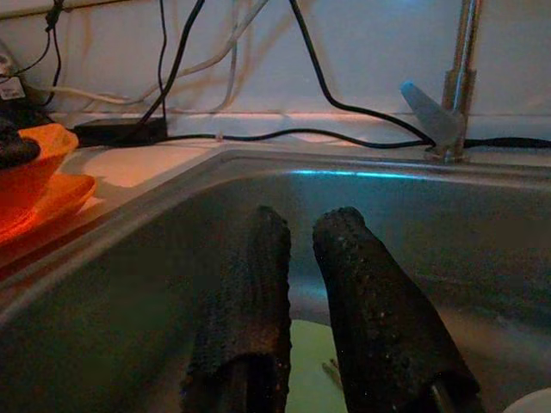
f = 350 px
Which is the more faraway one, point <340, 87> or point <223, 294>? Tell me briefly.
I'd go with point <340, 87>.
Quick one: point <232, 184> or point <55, 62>, which is farther out from the camera? Tell me briefly.
Point <55, 62> lies farther out.
what is distance of point <318, 30> to the camera
(Unit: inches) A rough figure will do. Tell me briefly.
16 inches from the camera.
